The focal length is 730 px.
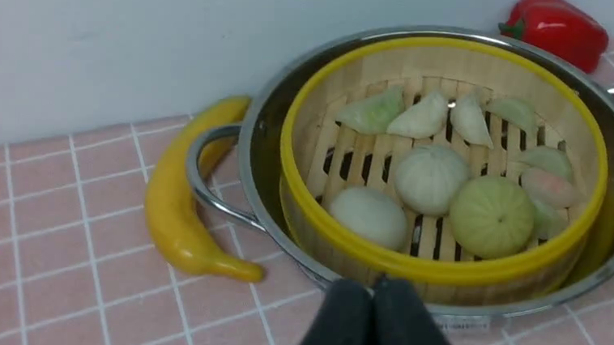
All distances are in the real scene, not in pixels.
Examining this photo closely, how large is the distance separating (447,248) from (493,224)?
1.60 inches

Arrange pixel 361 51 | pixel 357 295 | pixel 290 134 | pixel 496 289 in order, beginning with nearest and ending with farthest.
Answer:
pixel 357 295
pixel 496 289
pixel 290 134
pixel 361 51

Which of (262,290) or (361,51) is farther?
(361,51)

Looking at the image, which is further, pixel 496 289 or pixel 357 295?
pixel 496 289

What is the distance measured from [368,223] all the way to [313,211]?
0.115 feet

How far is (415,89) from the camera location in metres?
0.57

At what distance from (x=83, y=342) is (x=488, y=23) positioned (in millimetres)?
427

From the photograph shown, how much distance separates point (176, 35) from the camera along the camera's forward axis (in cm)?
56.3

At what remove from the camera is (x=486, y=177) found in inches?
17.92

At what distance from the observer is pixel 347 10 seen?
23.32 inches

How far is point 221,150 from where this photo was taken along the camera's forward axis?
22.32 inches

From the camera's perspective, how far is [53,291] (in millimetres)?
493

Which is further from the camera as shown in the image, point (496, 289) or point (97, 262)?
point (97, 262)

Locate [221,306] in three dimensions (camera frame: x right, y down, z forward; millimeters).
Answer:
(-55, 87, 483)

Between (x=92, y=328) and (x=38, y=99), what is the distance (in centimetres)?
19.3

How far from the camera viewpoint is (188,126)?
0.55 metres

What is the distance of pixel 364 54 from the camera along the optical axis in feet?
1.78

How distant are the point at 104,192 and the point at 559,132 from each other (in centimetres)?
33.8

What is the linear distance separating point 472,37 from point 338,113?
12.4 cm

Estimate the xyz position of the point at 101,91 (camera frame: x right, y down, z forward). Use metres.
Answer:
(-0.159, -0.064, 0.580)

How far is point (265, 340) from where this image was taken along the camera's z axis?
1.527ft

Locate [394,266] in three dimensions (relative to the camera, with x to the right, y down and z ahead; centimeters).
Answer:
(5.0, 5.4, 42.1)

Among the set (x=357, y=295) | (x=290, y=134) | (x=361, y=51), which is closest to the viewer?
(x=357, y=295)
